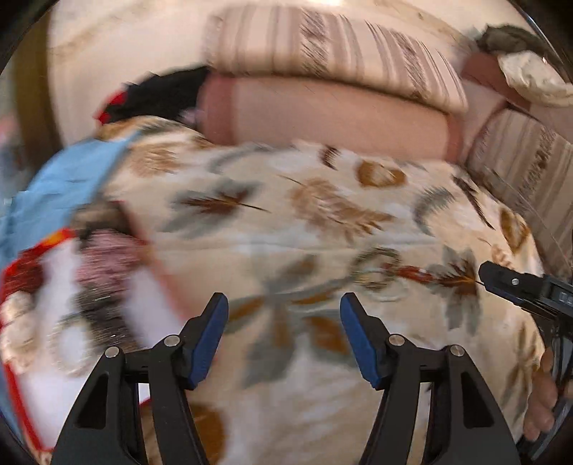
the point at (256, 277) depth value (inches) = 8.8
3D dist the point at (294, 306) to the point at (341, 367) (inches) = 3.0
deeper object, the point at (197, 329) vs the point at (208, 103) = point at (208, 103)
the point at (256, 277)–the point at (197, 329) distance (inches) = 5.6
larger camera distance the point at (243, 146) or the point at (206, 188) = point at (243, 146)
